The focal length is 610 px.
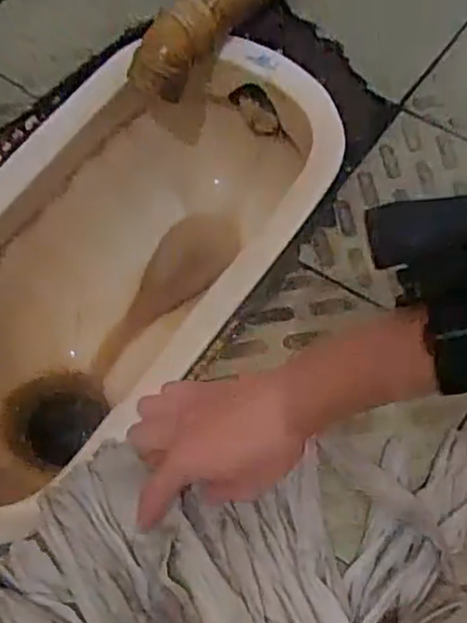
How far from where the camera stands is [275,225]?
0.577 metres

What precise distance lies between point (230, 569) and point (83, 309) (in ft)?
1.350

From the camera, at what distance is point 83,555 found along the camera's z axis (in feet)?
1.305

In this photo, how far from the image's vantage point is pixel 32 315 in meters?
0.669

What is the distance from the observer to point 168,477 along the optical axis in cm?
36.0

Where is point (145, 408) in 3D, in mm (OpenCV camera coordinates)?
(-58, 64, 397)

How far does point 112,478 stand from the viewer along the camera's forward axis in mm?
439

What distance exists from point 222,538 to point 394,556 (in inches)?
4.63

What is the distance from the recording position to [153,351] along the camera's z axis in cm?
66.2

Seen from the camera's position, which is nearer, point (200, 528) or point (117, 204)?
point (200, 528)

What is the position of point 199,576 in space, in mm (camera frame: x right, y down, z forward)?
(-23, 173, 379)

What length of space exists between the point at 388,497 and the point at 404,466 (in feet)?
0.092

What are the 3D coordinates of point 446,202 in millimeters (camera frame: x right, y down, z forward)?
(98, -48, 298)

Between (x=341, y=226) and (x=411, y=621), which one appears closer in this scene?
(x=411, y=621)

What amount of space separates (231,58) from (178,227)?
0.598 feet

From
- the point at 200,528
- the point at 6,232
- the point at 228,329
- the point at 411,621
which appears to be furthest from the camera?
the point at 6,232

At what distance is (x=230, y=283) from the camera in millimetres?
541

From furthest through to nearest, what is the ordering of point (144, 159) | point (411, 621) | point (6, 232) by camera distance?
1. point (144, 159)
2. point (6, 232)
3. point (411, 621)

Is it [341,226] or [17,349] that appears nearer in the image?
[341,226]

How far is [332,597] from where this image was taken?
37.4 centimetres

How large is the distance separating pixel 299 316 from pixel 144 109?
296 millimetres

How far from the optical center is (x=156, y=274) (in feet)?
2.412

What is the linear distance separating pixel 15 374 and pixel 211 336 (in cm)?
25.1
